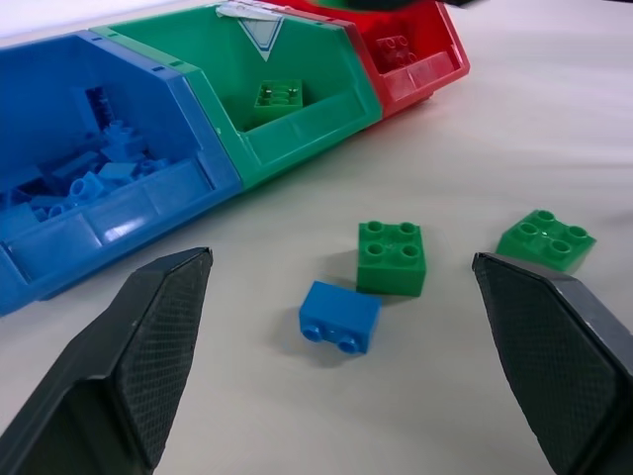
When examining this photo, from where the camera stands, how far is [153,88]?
0.21m

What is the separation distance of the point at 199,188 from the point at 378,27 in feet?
0.88

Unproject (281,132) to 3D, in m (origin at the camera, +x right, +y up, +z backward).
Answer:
(-0.021, 0.063, -0.231)

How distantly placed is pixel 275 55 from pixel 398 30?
127 millimetres

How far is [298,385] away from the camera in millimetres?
150

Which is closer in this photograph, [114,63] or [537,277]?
[537,277]

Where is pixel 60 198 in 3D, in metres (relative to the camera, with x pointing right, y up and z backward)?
(-0.143, 0.023, -0.217)

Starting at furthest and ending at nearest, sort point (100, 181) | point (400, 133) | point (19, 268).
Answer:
point (400, 133) > point (100, 181) > point (19, 268)

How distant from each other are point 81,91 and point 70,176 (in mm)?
61

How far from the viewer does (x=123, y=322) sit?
0.06 meters

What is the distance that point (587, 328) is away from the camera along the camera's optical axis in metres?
0.06

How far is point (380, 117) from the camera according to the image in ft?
0.91

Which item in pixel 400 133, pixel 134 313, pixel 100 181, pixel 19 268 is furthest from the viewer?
pixel 400 133

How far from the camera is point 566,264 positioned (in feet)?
0.59

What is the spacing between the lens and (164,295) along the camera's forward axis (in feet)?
0.23

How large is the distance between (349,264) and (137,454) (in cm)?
14.5

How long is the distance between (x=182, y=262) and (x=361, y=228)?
126 millimetres

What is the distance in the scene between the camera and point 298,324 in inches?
6.79

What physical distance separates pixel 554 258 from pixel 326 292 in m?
0.11

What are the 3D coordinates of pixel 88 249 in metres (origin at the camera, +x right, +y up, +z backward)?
(-0.099, -0.005, -0.167)

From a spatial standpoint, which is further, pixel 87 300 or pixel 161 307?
pixel 87 300

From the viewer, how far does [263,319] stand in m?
0.18

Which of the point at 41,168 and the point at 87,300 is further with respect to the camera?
the point at 41,168
